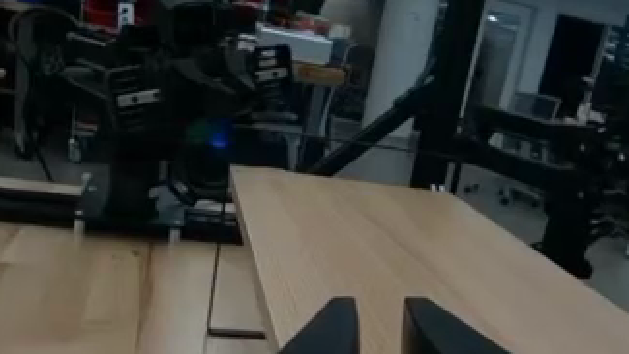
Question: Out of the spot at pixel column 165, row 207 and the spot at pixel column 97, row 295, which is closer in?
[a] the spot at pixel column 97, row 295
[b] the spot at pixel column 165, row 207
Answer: [a] the spot at pixel column 97, row 295

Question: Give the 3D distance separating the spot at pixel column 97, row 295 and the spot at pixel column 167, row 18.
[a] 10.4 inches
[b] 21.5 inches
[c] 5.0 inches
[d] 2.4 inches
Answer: [a] 10.4 inches

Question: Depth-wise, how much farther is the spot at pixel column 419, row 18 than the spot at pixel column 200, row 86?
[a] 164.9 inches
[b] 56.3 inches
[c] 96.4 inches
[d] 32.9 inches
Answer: [a] 164.9 inches

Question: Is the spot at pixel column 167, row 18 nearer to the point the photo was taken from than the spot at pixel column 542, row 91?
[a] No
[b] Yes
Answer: [b] Yes

